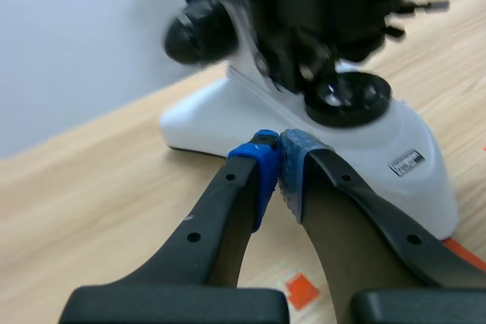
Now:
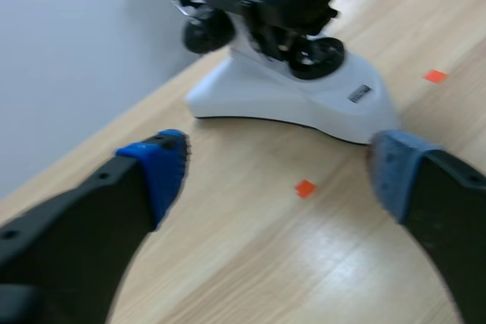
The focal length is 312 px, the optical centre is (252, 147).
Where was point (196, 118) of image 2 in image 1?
[170, 148]
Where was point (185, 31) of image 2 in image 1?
[168, 29]
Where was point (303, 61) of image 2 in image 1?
[327, 99]
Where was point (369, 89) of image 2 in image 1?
[421, 158]
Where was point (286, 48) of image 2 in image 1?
[311, 75]
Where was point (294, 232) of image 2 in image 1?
out of view
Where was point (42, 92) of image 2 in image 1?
[19, 82]
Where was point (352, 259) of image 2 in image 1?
out of view
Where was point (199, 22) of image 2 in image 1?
[190, 21]
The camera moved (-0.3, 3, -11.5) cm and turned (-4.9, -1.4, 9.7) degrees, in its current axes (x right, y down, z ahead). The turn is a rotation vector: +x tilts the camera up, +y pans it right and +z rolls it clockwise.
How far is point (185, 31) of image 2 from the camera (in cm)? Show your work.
Match in image 1: (168, 29)
Lens distortion: small
Without the rotation = (168, 29) rotated by (4.9, 1.4, -9.7) degrees = (152, 14)
Disparity in x = 152 - 185 = -33 px
Pixels from centre = 152 - 252 = -100 px
Depth = (focal length · move right - pixels from centre · move ahead) / disparity = (312 · (-0.3) - (-100) · (-11.5)) / (-33) = (-93.6 - 1150) / (-33) = -1243.6 / (-33) = 37.7 cm
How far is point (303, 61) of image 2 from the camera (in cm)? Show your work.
Match in image 1: (327, 99)
Lens distortion: small
Without the rotation = (327, 99) rotated by (4.9, 1.4, -9.7) degrees = (325, 58)
Disparity in x = 325 - 303 = 22 px
Pixels from centre = 325 - 252 = 73 px
Depth = (focal length · move right - pixels from centre · move ahead) / disparity = (312 · (-0.3) - 73 · (-11.5)) / 22 = (-93.6 - (-839.5)) / 22 = 745.9 / 22 = 33.9 cm
